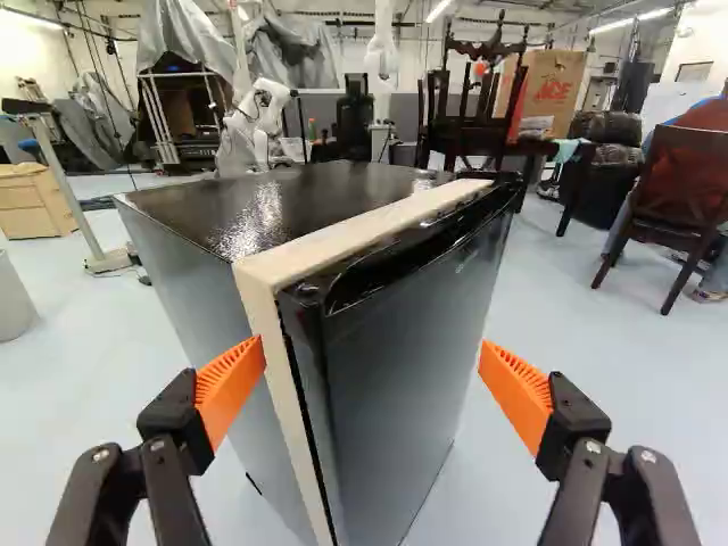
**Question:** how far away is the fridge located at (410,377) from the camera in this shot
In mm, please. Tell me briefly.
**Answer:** In camera coordinates, the fridge located at (410,377) has a depth of 322 mm.

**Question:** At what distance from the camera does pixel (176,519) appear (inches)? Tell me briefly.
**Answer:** In this image, the depth of pixel (176,519) is roughly 3.1 in.

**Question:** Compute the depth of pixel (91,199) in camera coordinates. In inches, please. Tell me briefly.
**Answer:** Pixel (91,199) lies at roughly 138.1 in from the camera.

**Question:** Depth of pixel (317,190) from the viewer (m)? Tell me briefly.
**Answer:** The camera sees pixel (317,190) at a depth of 0.385 m.

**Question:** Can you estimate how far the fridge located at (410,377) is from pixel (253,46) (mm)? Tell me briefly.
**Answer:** From pixel (253,46) to the fridge located at (410,377) it is 3785 mm.

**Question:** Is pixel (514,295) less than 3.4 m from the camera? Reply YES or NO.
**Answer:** YES

